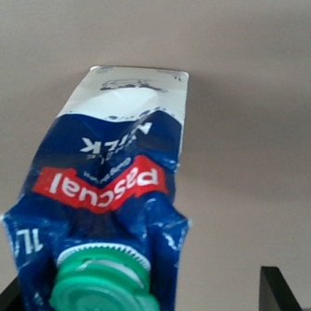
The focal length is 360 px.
lateral correction for the green cap @ (104, 301)	Left.
